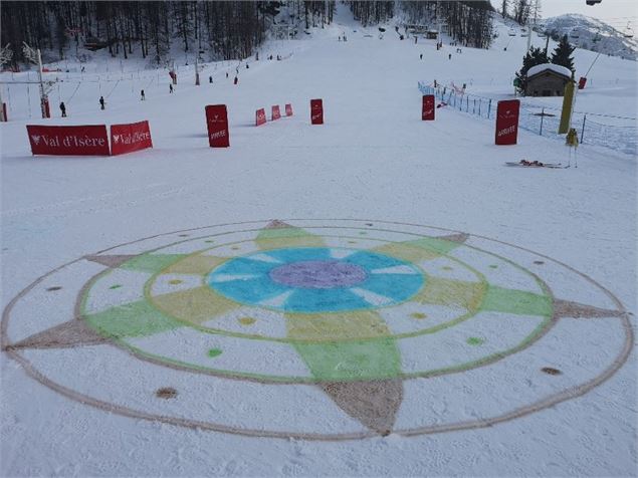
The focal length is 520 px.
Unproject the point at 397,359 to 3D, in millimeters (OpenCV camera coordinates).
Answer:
(657, 1007, 4344)

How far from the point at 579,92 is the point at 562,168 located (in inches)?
1291

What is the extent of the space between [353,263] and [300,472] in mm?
3728

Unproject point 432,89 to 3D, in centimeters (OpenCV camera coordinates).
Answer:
(967, -1271, 4412)

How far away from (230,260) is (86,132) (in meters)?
13.0

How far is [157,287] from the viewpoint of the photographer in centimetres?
593

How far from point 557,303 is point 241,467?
3865mm

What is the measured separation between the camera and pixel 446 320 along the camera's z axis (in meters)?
5.04

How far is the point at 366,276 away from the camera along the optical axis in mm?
6156

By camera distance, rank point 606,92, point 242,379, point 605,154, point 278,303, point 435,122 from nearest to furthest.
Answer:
point 242,379 < point 278,303 < point 605,154 < point 435,122 < point 606,92

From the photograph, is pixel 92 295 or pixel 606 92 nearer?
pixel 92 295

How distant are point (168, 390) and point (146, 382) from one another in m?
0.24

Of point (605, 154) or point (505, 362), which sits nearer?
point (505, 362)

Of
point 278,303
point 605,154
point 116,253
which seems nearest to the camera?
point 278,303

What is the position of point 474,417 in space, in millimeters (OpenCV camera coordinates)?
(1085, 1243, 3609)

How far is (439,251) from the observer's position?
7.18 meters

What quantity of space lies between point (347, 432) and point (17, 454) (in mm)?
2103

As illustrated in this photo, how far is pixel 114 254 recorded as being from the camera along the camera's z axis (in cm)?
723

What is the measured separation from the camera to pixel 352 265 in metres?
6.54

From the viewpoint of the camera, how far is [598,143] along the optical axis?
61.2 ft

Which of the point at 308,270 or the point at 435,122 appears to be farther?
the point at 435,122

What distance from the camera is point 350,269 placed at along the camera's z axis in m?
6.39

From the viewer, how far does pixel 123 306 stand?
17.8 feet
